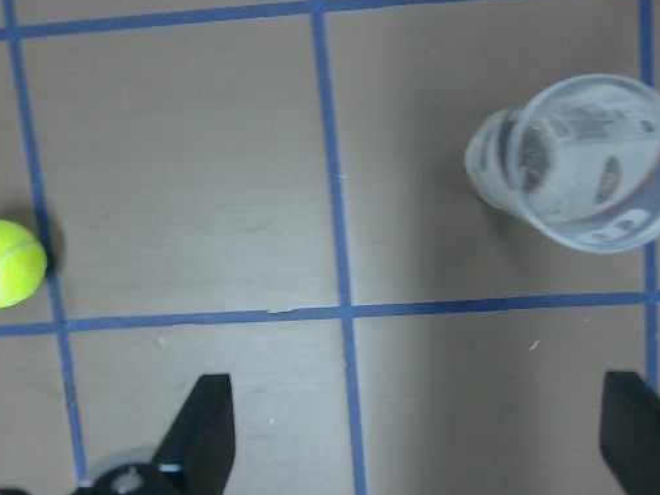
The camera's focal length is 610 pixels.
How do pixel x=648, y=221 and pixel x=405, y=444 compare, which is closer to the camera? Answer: Pixel x=648, y=221
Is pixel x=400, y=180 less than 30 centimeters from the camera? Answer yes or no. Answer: No
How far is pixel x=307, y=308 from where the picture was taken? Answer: 49.6 centimeters
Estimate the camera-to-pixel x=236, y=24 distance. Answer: 46.6 centimeters
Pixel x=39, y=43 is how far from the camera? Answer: 48.5 centimeters
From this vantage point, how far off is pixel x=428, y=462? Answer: 50.7 centimeters
